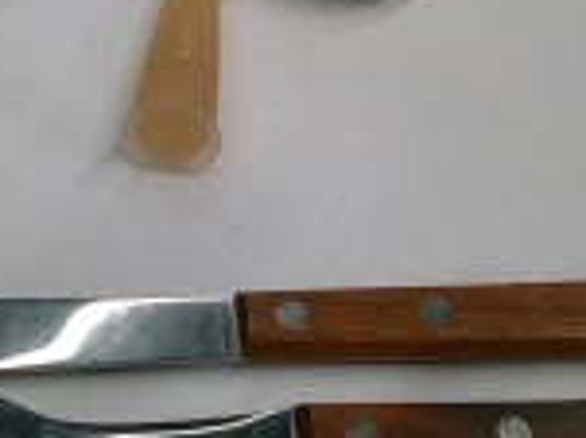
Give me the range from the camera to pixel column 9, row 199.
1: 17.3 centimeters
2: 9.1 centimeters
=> 1
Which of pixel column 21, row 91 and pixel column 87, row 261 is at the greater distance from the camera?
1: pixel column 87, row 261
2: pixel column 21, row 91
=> 2
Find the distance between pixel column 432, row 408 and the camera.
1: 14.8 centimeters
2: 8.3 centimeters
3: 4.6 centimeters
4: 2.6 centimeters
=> 1
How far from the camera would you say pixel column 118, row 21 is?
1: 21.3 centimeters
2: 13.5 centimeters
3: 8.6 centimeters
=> 1
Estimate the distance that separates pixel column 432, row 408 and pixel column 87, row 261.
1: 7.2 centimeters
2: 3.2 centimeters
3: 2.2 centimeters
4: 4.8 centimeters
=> 1
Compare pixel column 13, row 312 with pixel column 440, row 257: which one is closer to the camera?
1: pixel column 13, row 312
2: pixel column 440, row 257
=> 1
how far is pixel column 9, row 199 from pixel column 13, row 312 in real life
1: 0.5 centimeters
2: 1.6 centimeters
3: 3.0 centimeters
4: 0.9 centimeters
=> 3
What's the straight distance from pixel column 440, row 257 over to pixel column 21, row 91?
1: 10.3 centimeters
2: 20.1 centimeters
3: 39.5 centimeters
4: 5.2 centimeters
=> 1
